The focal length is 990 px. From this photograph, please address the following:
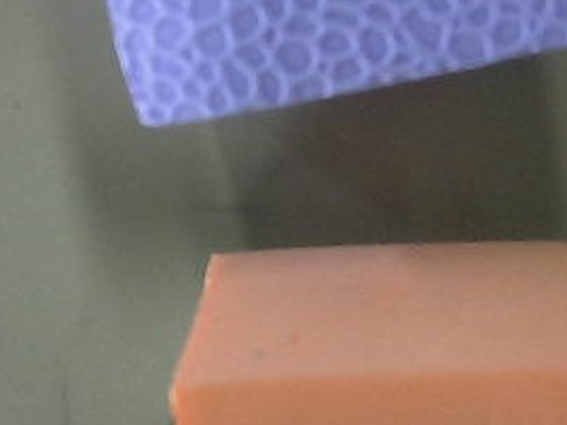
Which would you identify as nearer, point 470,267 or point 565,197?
point 470,267

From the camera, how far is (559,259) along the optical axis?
15.9cm

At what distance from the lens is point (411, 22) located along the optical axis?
117 millimetres

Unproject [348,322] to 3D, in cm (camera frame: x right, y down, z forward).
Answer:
(0.9, 1.5, 13.2)

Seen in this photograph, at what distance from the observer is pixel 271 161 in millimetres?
189

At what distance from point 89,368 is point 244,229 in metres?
0.042

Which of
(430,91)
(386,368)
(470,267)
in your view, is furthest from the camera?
(430,91)

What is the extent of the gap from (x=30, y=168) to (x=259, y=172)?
0.142 ft

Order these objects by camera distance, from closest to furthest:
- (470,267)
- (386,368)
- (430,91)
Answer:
(386,368) < (470,267) < (430,91)

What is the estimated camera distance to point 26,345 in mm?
200

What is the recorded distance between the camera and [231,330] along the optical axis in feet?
0.427

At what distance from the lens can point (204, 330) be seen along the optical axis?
0.131 metres

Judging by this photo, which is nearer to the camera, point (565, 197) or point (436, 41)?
point (436, 41)

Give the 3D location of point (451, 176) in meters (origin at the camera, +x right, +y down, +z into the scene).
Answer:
(0.032, -0.007, 0.187)

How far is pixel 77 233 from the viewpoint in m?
0.194

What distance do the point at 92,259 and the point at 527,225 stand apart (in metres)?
0.084

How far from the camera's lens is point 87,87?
0.614ft

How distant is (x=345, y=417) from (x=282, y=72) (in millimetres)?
42

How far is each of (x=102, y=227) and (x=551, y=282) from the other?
88 mm

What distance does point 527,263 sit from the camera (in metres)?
0.157

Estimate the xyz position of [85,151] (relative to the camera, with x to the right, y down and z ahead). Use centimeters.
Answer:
(-3.7, -1.2, 19.0)

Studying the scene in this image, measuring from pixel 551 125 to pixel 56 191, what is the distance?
9.5 cm

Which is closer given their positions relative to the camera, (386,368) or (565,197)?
(386,368)
